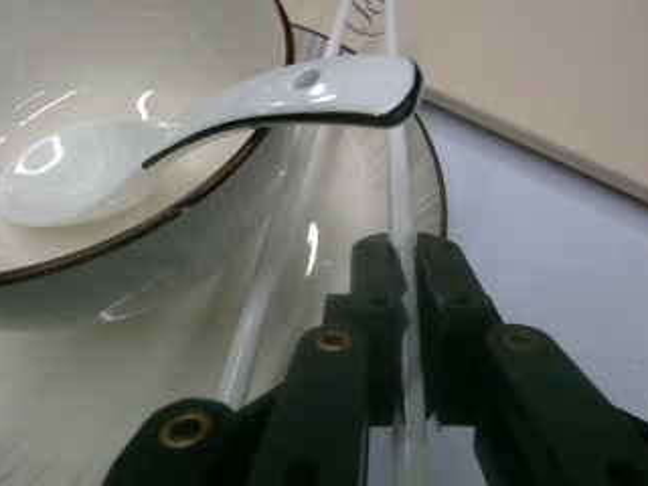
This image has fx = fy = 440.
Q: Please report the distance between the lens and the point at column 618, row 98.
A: 200 millimetres
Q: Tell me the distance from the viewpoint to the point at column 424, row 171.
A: 136 millimetres
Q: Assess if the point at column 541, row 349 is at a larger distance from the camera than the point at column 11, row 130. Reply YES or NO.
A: NO
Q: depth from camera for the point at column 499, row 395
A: 61 millimetres
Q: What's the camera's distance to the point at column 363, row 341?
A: 68 millimetres
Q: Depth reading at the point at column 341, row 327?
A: 72 millimetres
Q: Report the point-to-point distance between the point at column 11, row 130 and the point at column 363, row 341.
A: 137 millimetres
